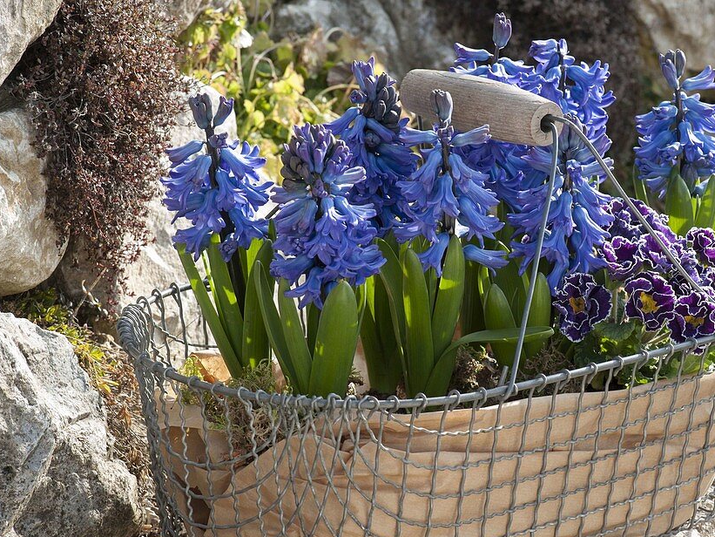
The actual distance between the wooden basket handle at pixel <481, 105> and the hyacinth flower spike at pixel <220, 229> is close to twenty centimetres.
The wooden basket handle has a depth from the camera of ninety-eight centimetres.
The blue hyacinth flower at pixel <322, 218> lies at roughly ninety-three centimetres from the camera.
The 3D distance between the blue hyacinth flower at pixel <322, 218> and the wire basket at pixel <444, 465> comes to nineteen centimetres.
